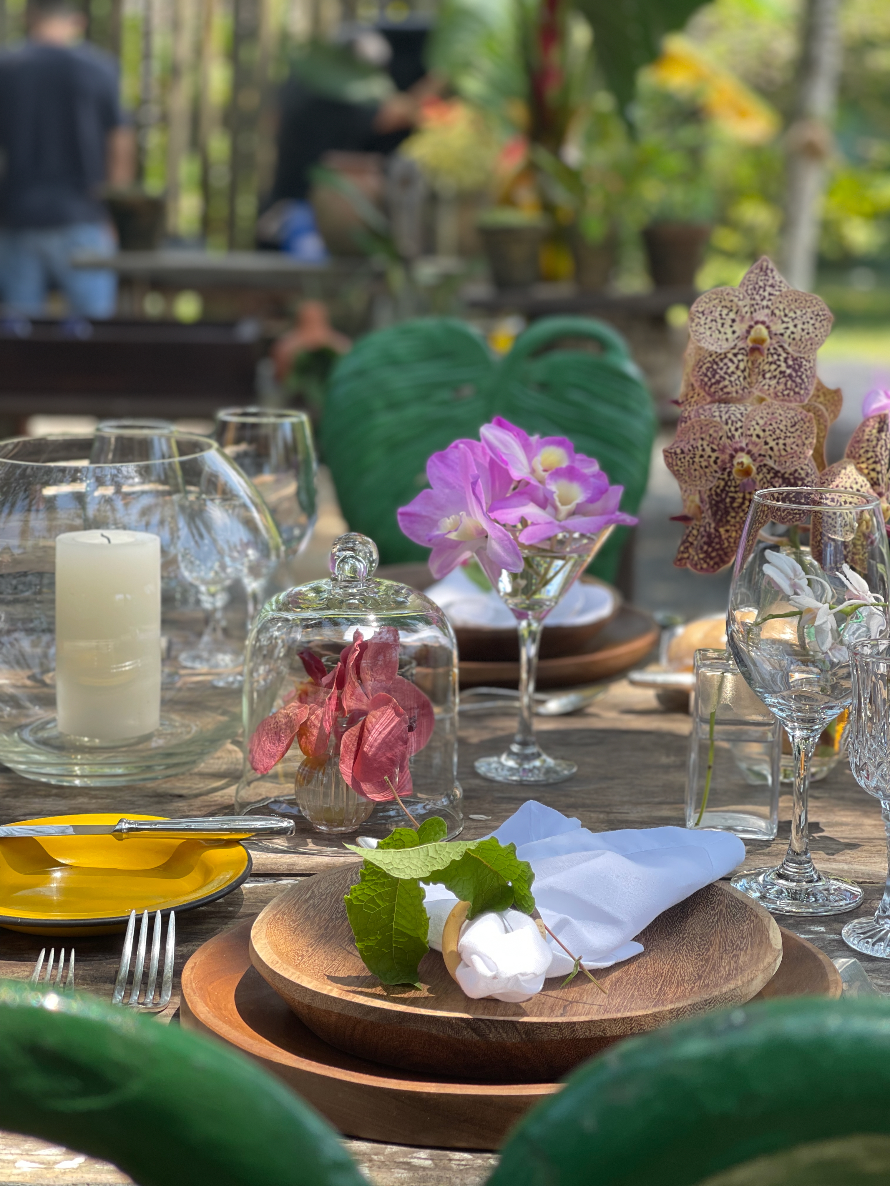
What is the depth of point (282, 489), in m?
1.71
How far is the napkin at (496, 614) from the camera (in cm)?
178.9
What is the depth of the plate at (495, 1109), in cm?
105.4
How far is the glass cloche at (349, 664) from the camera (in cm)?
136.3
